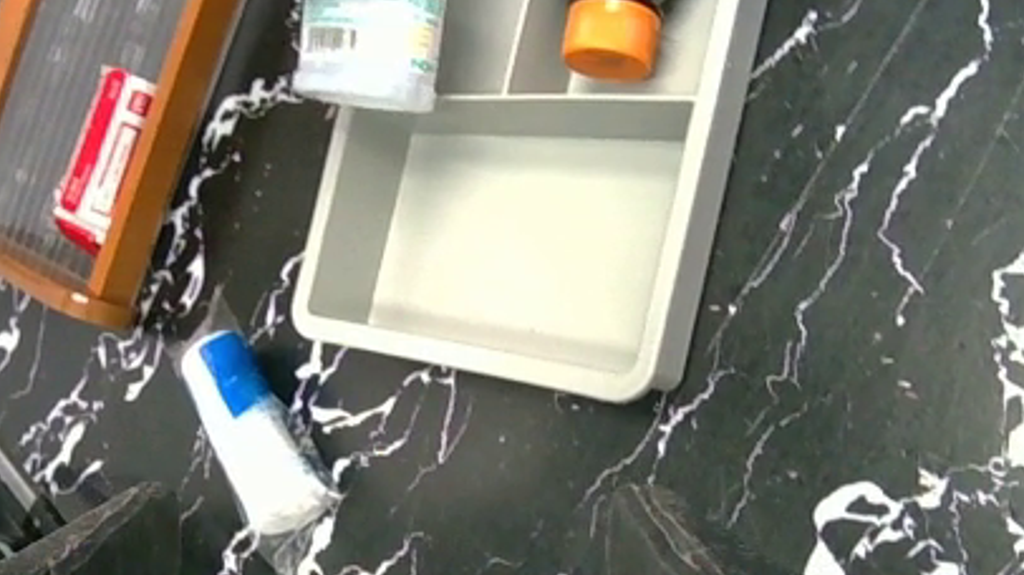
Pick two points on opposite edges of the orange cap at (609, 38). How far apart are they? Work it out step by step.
True size: about 2.8 cm
Edges: (565, 32), (657, 45)
Apparent size = sqrt((657 - 565)^2 + (45 - 32)^2) = 93 px
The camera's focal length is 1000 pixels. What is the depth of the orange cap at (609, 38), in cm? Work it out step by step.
Depth = focal length * true size / apparent size = 1000 * 2.8 / 93 = 30.1 cm
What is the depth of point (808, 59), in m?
0.295
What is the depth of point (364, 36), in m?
0.294
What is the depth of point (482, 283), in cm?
35.3
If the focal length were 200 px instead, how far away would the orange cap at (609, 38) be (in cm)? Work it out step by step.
Depth = focal length * true size / apparent size = 200 * 2.8 / 93 = 6.0 cm
